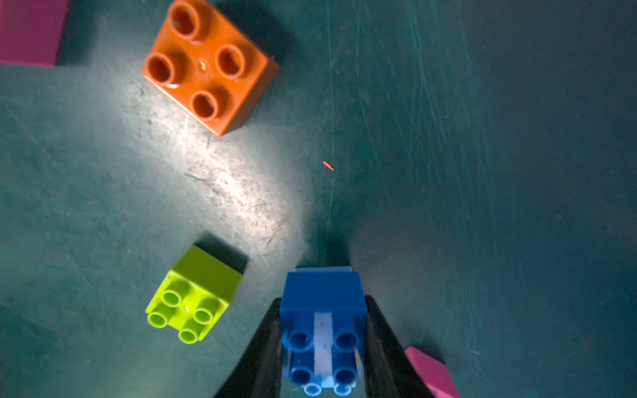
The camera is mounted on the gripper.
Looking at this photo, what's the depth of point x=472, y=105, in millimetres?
93
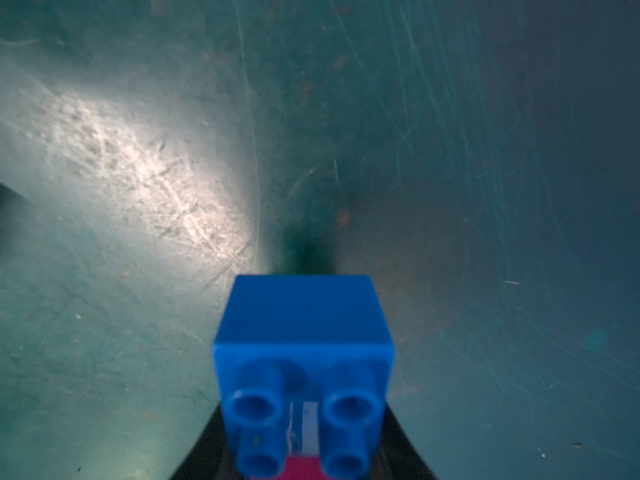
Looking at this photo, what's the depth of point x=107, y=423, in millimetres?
136
